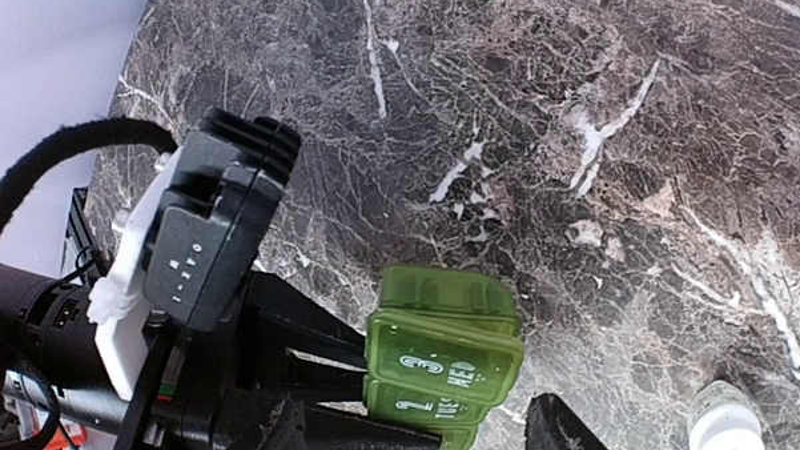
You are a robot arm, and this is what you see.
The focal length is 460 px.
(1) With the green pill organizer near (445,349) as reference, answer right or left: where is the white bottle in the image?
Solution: right
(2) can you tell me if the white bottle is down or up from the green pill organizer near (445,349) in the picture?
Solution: down
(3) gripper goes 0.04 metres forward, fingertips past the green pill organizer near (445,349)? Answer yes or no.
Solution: yes
